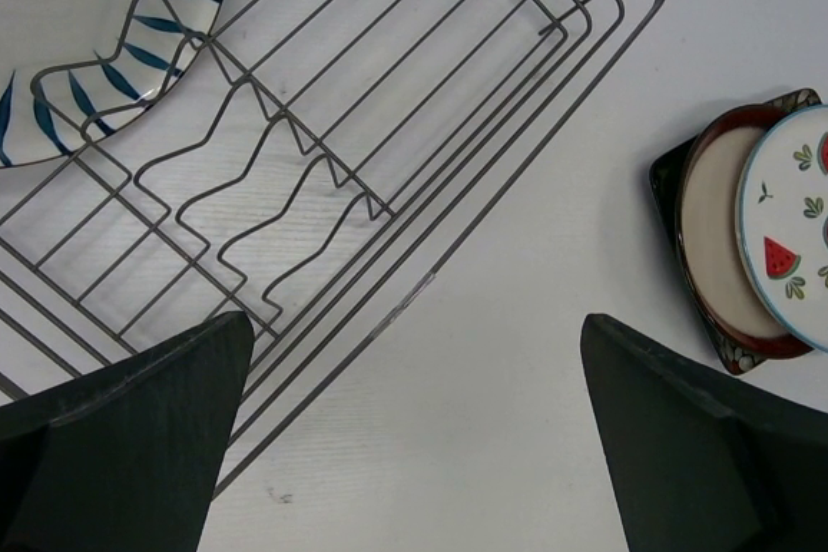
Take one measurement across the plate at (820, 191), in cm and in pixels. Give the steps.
True span ≈ 19.5 cm
Opposite edges: (818, 106), (818, 349)
Apparent span = 349 − 106 = 243 px
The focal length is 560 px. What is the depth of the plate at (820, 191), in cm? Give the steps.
Distance from the camera = focal length × true span ÷ apparent span = 560 × 19.5 ÷ 243 = 44.9 cm
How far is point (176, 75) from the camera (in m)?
0.35
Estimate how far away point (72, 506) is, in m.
0.08
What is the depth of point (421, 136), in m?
0.40
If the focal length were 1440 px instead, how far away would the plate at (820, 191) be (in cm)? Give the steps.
Distance from the camera = focal length × true span ÷ apparent span = 1440 × 19.5 ÷ 243 = 115.6 cm
